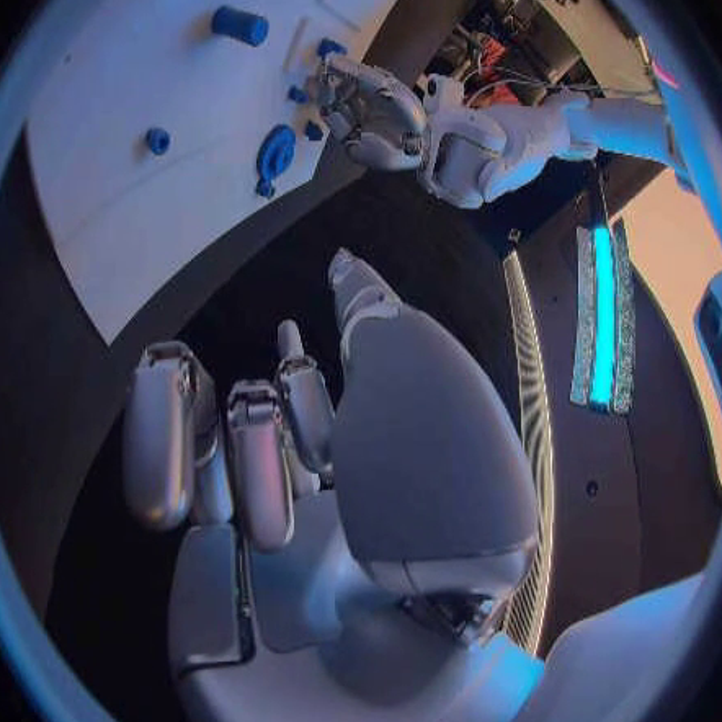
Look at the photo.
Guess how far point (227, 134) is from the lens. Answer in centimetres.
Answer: 13.8
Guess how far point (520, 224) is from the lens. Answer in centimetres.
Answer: 211.6
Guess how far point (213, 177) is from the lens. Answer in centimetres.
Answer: 15.7
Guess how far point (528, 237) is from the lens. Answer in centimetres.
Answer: 213.8
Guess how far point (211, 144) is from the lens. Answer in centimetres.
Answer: 12.9
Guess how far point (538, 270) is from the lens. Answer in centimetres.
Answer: 182.9
